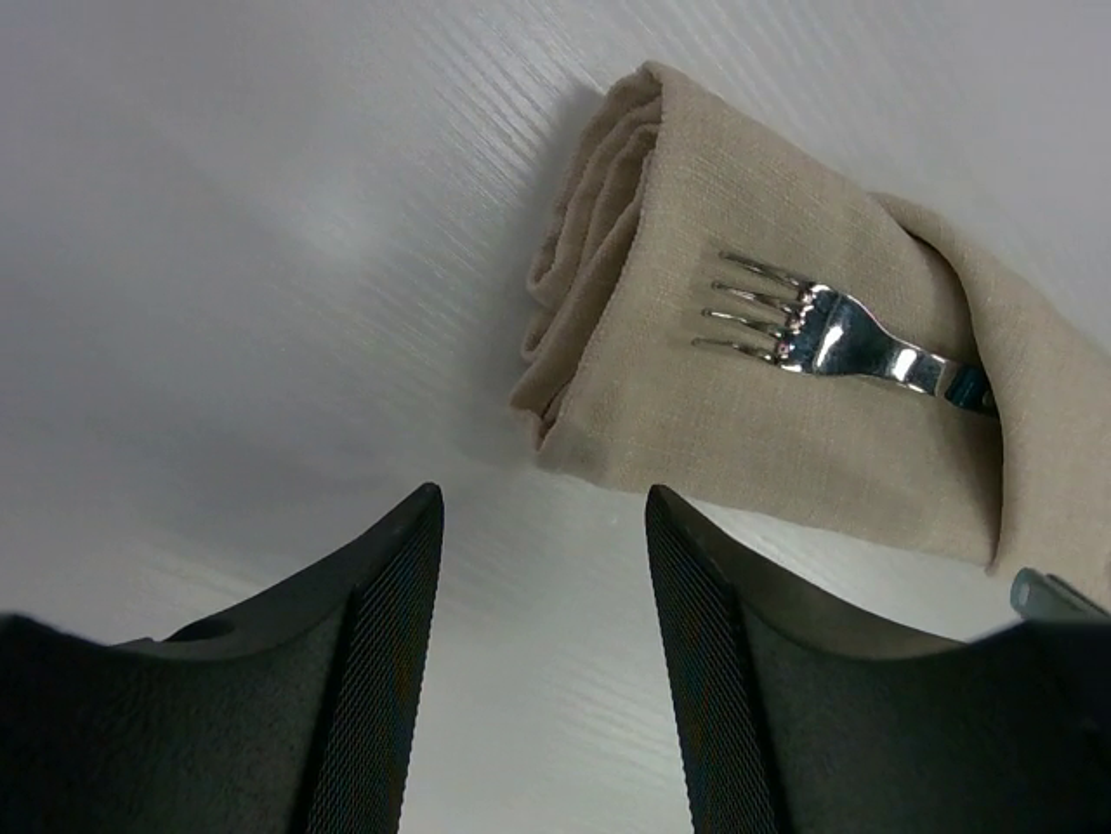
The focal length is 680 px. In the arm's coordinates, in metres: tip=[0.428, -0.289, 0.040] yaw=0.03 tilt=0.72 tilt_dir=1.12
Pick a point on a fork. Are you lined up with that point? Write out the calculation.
Fork: pixel (830, 332)
Spot straight below the gripper: (508, 472)
Error right in the picture ≈ 0.084 m
Error up in the picture ≈ 0.032 m
Picture right, in the arm's axes = (cos(yaw), sin(yaw)) = (cos(0.03), sin(0.03)) = (1.000, 0.030)
Picture up, in the arm's axes = (-sin(yaw), cos(yaw)) = (-0.030, 1.000)
Move = error right × picture right + error up × picture up = 0.084 × (1.000, 0.030) + 0.032 × (-0.030, 1.000) = (0.083, 0.035) m
New position = tip + move = (0.428, -0.289) + (0.083, 0.035) = (0.511, -0.254) m
Length of the move = √(0.083² + 0.035²) = 0.090 m
Lined up (within 0.02 m)? 0.090 ≥ 0.02, so no
